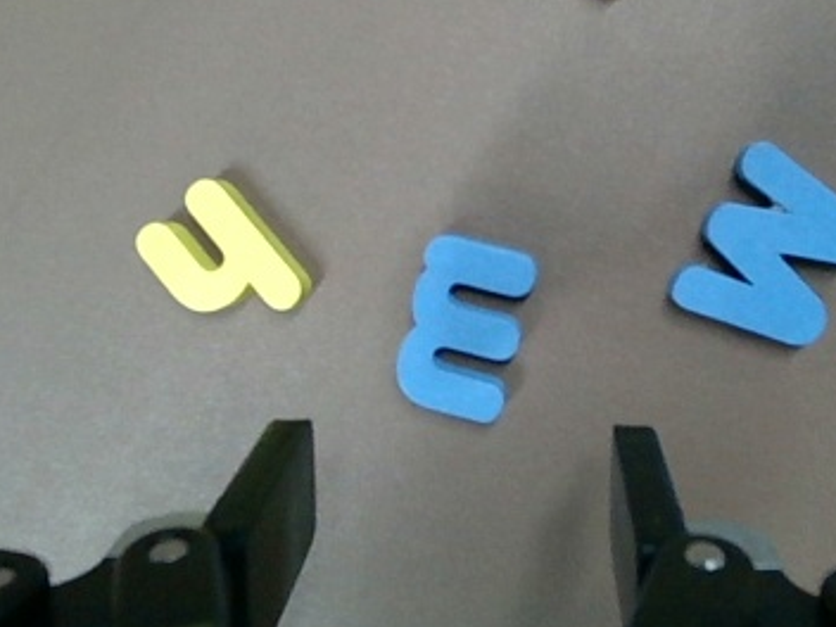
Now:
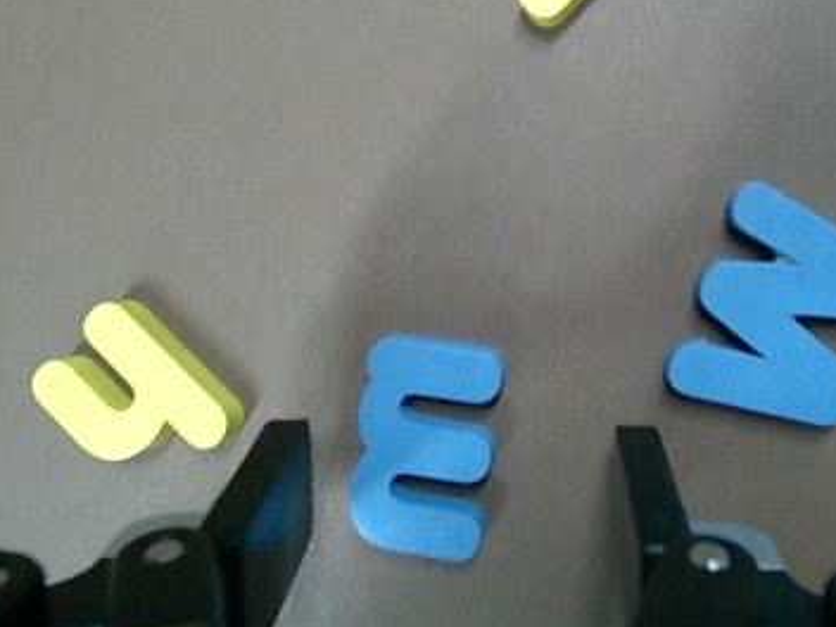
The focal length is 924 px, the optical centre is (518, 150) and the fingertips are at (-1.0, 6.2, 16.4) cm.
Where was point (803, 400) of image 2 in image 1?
[779, 322]
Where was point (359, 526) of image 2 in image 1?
[403, 385]
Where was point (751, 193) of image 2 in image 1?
[759, 150]
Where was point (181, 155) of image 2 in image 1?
[277, 62]
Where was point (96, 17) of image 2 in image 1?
out of view
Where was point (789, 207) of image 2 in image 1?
[788, 166]
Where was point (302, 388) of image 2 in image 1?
[364, 270]
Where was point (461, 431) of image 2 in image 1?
[496, 317]
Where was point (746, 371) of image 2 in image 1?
[736, 294]
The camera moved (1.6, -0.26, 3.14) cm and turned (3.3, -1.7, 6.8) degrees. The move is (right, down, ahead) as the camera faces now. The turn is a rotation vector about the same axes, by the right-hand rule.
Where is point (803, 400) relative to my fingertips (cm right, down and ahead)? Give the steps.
Same point in image 1: (779, 322)
Lens distortion: small
Without the rotation = (779, 322) rotated by (-3.3, 1.7, -6.8) degrees = (834, 345)
Parallax in y = 345 - 400 = -55 px
Pixels from centre = 345 - 150 = 195 px
Depth = (focal length · move down - pixels from centre · move ahead) / parallax = (924 · (-0.26) - 195 · 3.14) / (-55) = (-240.24 - 612.3) / (-55) = -852.54 / (-55) = 15.5 cm
Right of the camera = (x - centre x) · depth / focal length = (803 - 518) · 15.5 / 924 = 4.8 cm
Down from the camera = (y - centre y) · depth / focal length = (400 - 150) · 15.5 / 924 = 4.2 cm
Offset = (right, down, depth) - fingertips = (4.8, 4.2, 15.5) - (-1.0, 6.2, 16.4) = (5.8, -2.0, -0.9) cm
Between the fingers? no
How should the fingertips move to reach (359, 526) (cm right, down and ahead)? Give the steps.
Same point in image 1: (403, 385)
Lens distortion: small
Without the rotation = (403, 385) rotated by (-3.3, 1.7, -6.8) degrees = (461, 452)
Parallax in x = 461 - 359 = 102 px
Pixels from centre = 461 - 518 = -57 px
Depth = (focal length · move right - pixels from centre · move ahead) / parallax = (924 · 1.6 - (-57) · 3.14) / 102 = (1478.4 - (-178.98)) / 102 = 1657.38 / 102 = 16.2 cm
Right of the camera = (x - centre x) · depth / focal length = (359 - 518) · 16.2 / 924 = -2.8 cm
Down from the camera = (y - centre y) · depth / focal length = (526 - 150) · 16.2 / 924 = 6.6 cm
Offset = (right, down, depth) - fingertips = (-2.8, 6.6, 16.2) - (-1.0, 6.2, 16.4) = (-1.8, 0.4, -0.2) cm
Between the fingers? yes
